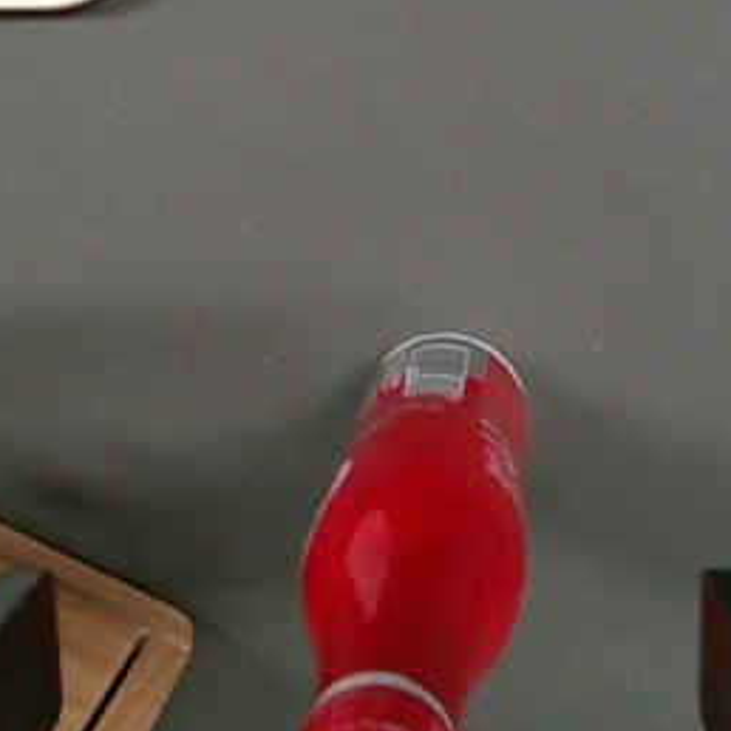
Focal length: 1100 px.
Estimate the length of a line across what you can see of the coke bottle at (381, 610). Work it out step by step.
Actual size ≈ 4.6 cm
Opposite edges: (302, 605), (517, 619)
Apparent size = √((517 - 302)² + (619 - 605)²) = 215 px
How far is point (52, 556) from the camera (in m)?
0.34
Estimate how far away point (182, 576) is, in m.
0.37
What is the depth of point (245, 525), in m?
0.37
